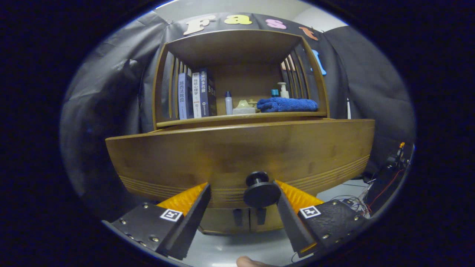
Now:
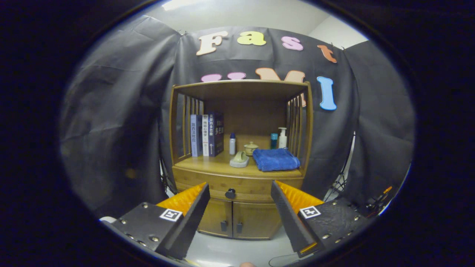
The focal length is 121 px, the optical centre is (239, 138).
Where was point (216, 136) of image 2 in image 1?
[209, 94]
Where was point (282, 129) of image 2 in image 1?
[282, 84]
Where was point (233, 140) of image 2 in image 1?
[229, 98]
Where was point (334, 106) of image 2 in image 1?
[325, 72]
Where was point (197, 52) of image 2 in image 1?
[184, 33]
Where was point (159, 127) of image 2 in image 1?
[140, 103]
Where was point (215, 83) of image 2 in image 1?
[212, 33]
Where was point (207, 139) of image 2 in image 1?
[199, 98]
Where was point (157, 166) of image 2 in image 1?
hidden
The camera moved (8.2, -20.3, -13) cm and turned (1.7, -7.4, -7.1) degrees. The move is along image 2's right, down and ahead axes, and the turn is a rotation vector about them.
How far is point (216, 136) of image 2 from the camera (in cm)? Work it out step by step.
Same point in image 1: (209, 94)
Lens distortion: too large to triangulate
Depth by eye ≈ 63.8 cm
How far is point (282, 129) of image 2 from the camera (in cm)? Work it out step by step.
Same point in image 1: (282, 84)
Lens distortion: too large to triangulate
Depth by eye ≈ 63.3 cm
